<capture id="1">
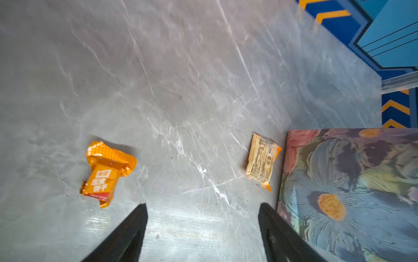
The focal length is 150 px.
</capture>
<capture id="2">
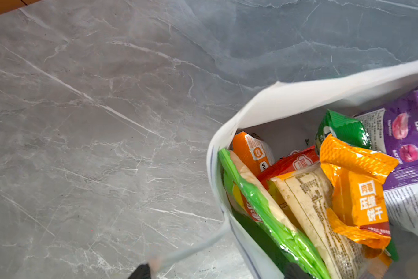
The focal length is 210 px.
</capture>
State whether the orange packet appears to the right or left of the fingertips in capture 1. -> Left
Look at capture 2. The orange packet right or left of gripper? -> Right
